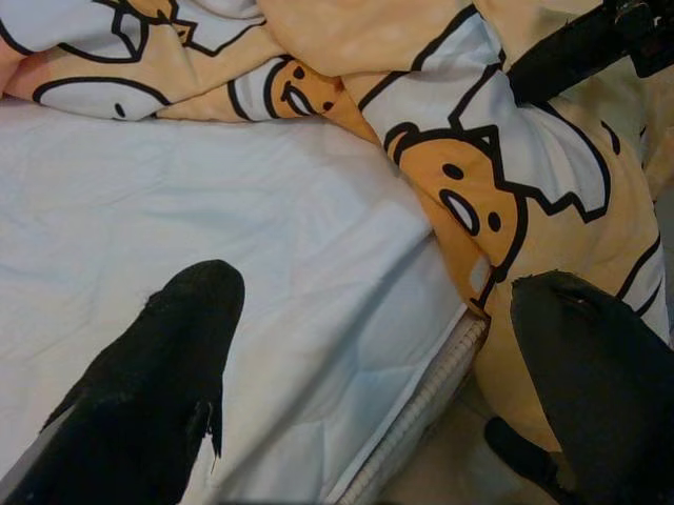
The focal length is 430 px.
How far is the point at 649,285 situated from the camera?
312mm

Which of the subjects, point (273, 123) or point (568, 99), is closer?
point (568, 99)

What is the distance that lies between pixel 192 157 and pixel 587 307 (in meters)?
0.295

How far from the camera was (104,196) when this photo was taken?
305mm

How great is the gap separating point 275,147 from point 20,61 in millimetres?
216

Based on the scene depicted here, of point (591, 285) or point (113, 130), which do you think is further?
point (113, 130)

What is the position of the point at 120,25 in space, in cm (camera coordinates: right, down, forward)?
(-17.4, -18.0, 33.5)

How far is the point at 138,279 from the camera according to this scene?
0.271 m

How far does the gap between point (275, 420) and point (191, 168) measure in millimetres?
186

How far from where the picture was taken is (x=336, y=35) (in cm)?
28.1

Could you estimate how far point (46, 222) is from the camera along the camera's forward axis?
29.7 cm

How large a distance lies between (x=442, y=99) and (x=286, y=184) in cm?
11.6

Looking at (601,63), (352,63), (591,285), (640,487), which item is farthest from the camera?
(352,63)

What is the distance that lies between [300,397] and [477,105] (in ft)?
0.634

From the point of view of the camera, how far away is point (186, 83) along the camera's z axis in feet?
1.057

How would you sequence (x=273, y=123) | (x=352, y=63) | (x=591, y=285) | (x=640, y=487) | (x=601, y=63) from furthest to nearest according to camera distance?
1. (x=273, y=123)
2. (x=352, y=63)
3. (x=601, y=63)
4. (x=591, y=285)
5. (x=640, y=487)

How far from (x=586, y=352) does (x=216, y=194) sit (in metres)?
0.266

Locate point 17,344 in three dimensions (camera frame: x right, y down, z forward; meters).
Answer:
(-0.194, 0.054, 0.255)

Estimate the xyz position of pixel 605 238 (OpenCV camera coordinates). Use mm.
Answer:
(171, -10, 278)

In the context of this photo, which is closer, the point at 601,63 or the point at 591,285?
the point at 591,285

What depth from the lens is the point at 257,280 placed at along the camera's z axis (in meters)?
0.265

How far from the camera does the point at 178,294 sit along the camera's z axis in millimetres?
80

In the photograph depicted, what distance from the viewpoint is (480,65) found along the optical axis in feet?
0.812
